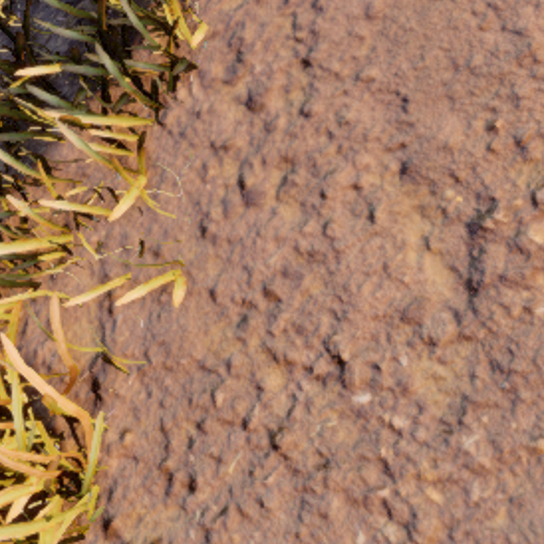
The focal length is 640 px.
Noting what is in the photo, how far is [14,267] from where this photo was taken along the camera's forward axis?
5.53m

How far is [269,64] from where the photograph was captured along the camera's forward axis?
17.2 feet

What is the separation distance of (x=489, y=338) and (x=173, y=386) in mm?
2275

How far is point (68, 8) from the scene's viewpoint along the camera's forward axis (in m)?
6.59

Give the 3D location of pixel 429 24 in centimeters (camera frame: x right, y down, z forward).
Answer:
(117, -184, 440)

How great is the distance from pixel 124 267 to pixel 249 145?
1.39 m

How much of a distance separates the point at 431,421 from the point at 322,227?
4.97 ft

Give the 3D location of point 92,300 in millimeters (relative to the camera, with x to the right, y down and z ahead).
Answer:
(-1360, 182, 5532)

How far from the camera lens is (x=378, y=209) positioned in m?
4.22

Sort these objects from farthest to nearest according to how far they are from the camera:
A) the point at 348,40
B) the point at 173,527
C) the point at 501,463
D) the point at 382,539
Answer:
the point at 348,40, the point at 173,527, the point at 382,539, the point at 501,463

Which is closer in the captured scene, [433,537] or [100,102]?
[433,537]

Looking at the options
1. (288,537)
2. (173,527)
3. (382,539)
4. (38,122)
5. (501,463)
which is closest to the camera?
(501,463)

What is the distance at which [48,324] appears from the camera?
18.8 feet

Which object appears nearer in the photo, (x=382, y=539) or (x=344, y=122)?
(x=382, y=539)

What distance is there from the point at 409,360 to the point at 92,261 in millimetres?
3006

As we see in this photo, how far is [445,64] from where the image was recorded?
4221mm

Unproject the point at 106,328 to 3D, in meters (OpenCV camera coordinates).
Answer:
(-1.20, 0.39, 5.34)

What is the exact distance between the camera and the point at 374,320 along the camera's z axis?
4.02 m

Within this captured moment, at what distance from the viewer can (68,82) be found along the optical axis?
267 inches

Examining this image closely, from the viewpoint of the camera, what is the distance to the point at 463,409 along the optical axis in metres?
3.55

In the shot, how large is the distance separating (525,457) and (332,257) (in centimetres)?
174

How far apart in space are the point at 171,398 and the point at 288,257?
1250 millimetres
